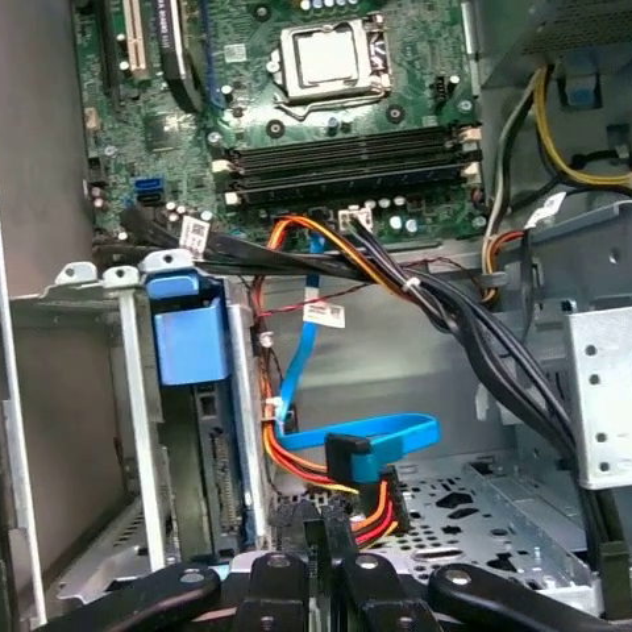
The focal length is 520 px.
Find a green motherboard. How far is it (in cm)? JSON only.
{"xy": [336, 111], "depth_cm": 32.4}
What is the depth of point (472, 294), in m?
0.332
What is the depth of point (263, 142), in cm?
32.5
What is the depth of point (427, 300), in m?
0.263
